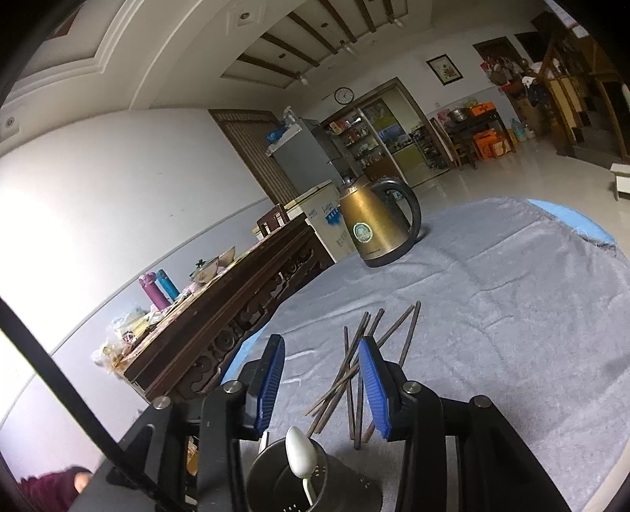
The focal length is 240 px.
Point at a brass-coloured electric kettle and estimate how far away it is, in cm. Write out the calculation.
Position in the image: (381, 233)
Opposite edges: (369, 181), (399, 257)
Span in the image = sqrt((399 - 369)^2 + (257 - 181)^2) = 82 px
Physical span ≈ 20.1 cm
Depth = focal length * physical span / span in the image = 240 * 20.1 / 82 = 58.8 cm
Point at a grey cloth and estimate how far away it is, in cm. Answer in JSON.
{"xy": [523, 320], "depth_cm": 21.2}
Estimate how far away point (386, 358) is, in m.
0.326
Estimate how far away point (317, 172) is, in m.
2.916
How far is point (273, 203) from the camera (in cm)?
273.0
